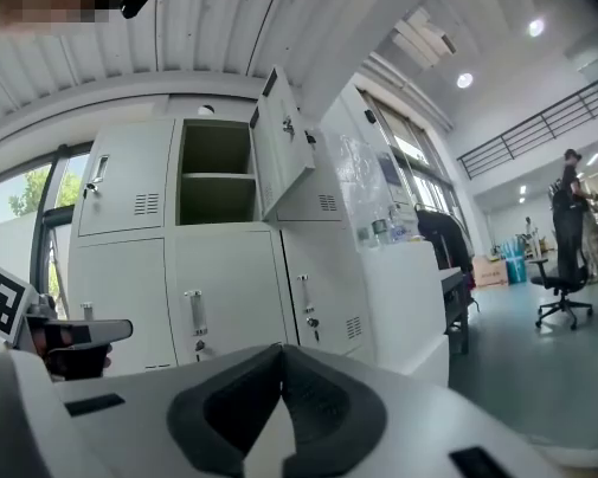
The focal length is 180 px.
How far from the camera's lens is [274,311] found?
450 mm

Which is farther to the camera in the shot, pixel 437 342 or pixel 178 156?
pixel 437 342

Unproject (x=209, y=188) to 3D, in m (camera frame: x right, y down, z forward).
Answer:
(-0.325, -0.191, 0.601)

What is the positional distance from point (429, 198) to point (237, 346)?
3.737 metres

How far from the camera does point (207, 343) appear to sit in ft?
1.154

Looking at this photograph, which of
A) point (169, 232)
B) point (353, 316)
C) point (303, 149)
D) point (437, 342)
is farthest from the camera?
point (437, 342)

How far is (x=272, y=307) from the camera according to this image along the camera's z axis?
1.489 feet

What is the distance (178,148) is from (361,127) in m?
2.133

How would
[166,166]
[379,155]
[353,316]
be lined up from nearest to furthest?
[166,166]
[353,316]
[379,155]

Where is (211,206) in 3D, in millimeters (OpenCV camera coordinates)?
(-378, -148, 723)

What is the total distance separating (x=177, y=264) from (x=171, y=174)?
274mm

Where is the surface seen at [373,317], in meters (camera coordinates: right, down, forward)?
(0.279, 0.283, 0.600)

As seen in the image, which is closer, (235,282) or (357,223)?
(235,282)

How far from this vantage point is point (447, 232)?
157.8 cm

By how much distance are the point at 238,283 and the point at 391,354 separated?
58.3cm

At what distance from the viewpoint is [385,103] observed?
3634 mm

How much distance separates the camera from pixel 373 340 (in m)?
0.569

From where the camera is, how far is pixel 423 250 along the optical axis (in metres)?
0.783

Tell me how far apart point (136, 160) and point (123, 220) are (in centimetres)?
20.4

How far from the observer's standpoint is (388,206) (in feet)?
2.757

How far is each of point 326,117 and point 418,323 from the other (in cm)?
194.3

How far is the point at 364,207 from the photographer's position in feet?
2.623

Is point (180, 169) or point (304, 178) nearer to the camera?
point (304, 178)
